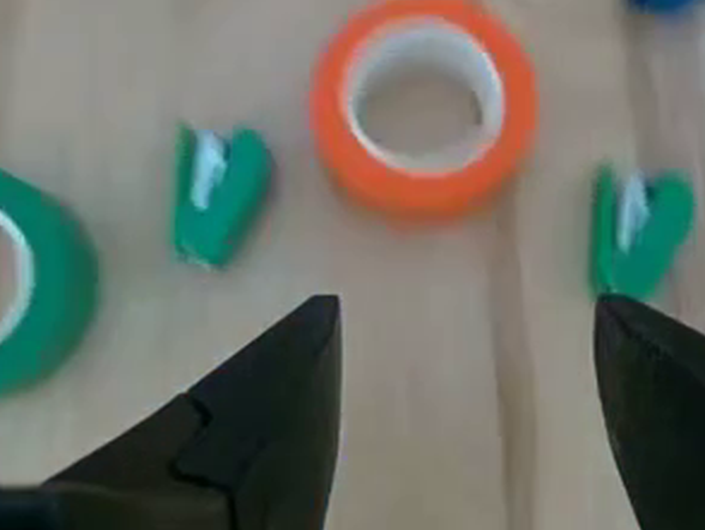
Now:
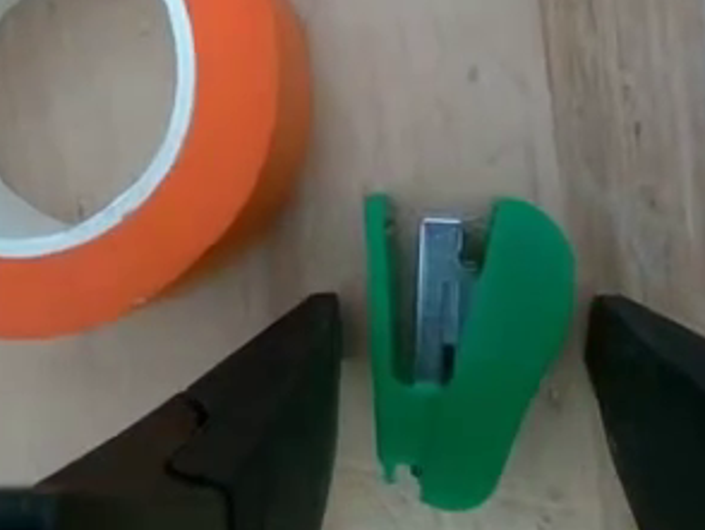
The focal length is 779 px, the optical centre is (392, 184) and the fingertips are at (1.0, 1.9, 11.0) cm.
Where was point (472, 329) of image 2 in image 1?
[645, 232]
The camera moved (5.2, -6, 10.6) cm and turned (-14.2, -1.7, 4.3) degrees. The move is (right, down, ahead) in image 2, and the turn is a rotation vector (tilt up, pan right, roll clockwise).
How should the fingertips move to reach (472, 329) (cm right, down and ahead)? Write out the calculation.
Match in image 1: (645, 232)
Lens distortion: small
Corrected for the turn = (645, 232) rotated by (14.2, 1.7, -4.3) degrees = (672, 16)
Shift in y = 16 - 329 = -313 px
Pixels from centre = 16 - 184 = -168 px
Depth = (focal length * move down - pixels from centre * move ahead) / shift = (779 * (-6) - (-168) * 10.6) / (-313) = (-4674 - (-1780.8)) / (-313) = -2893.2 / (-313) = 9.2 cm
Right of the camera = (x - centre x) * depth / focal length = (472 - 392) * 9.2 / 779 = 0.9 cm
Down from the camera = (y - centre y) * depth / focal length = (329 - 184) * 9.2 / 779 = 1.7 cm
From the fingertips = (right, down, depth) - fingertips = (0.9, 1.7, 9.2) - (1.0, 1.9, 11.0) = (-0.1, -0.2, -1.8) cm
If I closed now, would that point be between the fingertips? yes
